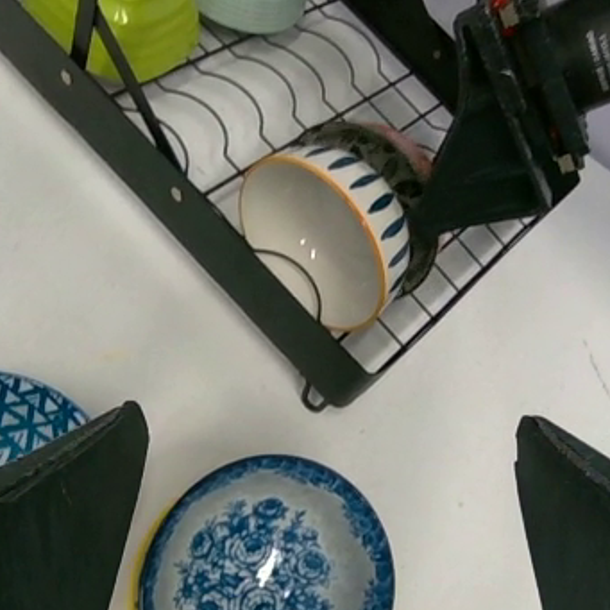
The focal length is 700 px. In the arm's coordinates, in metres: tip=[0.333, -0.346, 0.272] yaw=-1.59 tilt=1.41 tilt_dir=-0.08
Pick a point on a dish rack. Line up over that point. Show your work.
Dish rack: pixel (147, 161)
Where the gripper would land: (167, 593)
Error right in the image ≈ -0.048 m
Error up in the image ≈ 0.227 m
Image right, in the arm's axes = (cos(yaw), sin(yaw)) = (cos(-1.59), sin(-1.59)) = (-0.019, -1.000)
Image up, in the arm's axes = (-sin(yaw), cos(yaw)) = (1.000, -0.019)
Move = error right × image right + error up × image up = -0.048 × (-0.019, -1.000) + 0.227 × (1.000, -0.019) = (0.228, 0.044) m
New position = tip + move = (0.333, -0.346) + (0.228, 0.044) = (0.561, -0.302) m
Length of the move = √(0.228² + 0.044²) = 0.232 m
Lined up before the move (within 0.02 m)? 0.232 ≥ 0.02, so no
